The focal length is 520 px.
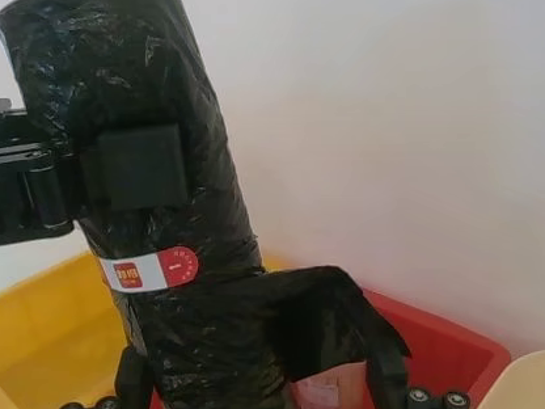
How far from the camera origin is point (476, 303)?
0.374m

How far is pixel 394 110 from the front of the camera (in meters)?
0.356

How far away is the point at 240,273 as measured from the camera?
143 mm

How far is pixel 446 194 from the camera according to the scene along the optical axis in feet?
1.174

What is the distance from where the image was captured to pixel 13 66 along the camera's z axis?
11.9 cm

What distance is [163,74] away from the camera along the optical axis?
0.118 m

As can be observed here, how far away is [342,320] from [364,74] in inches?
9.24

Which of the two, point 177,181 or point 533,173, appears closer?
point 177,181

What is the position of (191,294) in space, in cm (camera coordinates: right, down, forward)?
(-2.2, 2.4, 13.8)

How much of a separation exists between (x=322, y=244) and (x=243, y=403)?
0.971ft

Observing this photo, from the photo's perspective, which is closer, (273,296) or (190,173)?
(190,173)

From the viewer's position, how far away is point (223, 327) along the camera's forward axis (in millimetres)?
143

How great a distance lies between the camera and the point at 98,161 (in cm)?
11.9

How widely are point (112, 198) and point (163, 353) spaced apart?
5.5 centimetres

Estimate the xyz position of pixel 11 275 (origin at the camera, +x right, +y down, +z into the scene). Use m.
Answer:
(-0.300, 0.082, 0.567)

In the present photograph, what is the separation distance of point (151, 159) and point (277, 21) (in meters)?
0.292

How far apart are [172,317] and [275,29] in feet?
0.970

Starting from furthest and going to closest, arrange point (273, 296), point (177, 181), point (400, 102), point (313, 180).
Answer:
1. point (313, 180)
2. point (400, 102)
3. point (273, 296)
4. point (177, 181)

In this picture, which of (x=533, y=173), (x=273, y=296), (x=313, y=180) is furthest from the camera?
(x=313, y=180)

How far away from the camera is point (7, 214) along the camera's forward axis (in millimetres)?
107

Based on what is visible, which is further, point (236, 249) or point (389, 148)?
point (389, 148)

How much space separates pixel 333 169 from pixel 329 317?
0.251m

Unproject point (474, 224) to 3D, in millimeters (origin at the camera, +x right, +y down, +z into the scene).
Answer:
(135, 14, 354)
